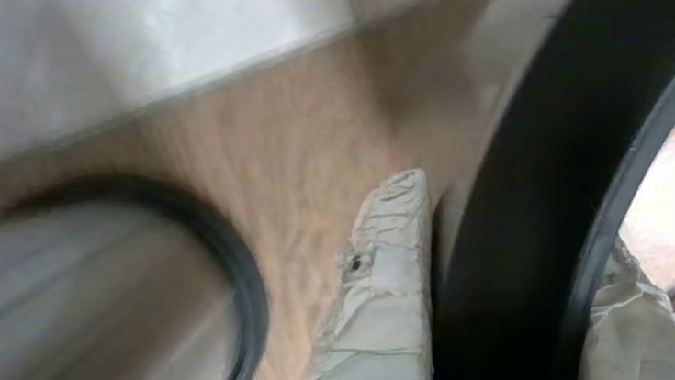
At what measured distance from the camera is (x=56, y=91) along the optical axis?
1.665 ft

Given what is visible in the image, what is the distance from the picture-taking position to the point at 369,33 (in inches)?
19.56

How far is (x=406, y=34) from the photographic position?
495 mm

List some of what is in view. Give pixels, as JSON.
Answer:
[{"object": "bin", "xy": [29, 323]}]

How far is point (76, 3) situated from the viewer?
1.652 feet

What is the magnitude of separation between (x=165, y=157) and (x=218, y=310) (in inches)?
5.46

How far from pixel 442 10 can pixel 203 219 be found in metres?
0.262

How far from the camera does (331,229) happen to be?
50.8 cm

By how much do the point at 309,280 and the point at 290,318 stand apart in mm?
37

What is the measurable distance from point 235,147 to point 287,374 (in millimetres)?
198

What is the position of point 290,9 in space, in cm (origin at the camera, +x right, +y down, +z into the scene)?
(-3.6, -14.5, 49.9)

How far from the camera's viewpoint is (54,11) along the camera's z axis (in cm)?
50.4

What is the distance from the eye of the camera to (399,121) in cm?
49.3

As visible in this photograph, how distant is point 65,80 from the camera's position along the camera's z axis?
507 mm

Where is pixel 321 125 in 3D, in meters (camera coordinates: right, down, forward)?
(-0.012, -0.053, 0.503)
